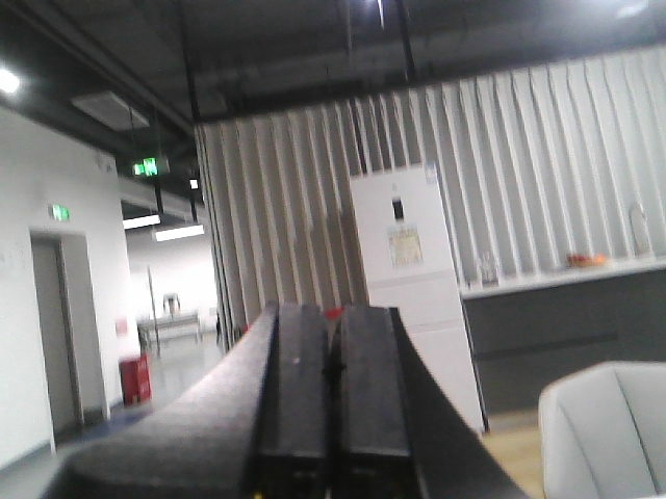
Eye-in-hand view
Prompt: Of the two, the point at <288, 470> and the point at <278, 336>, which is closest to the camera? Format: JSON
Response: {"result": "point at <288, 470>"}

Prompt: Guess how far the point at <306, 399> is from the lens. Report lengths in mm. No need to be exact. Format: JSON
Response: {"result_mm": 96}

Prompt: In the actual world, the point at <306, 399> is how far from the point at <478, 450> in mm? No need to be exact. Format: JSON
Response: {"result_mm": 31}

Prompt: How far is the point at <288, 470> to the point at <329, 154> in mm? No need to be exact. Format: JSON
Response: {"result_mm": 4390}

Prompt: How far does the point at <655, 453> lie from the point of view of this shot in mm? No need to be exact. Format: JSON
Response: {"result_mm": 1060}

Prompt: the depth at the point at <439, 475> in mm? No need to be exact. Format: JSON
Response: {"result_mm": 79}

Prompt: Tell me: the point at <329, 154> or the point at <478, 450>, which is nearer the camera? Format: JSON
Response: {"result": "point at <478, 450>"}

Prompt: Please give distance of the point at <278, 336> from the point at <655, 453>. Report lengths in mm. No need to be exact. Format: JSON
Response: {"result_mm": 1247}

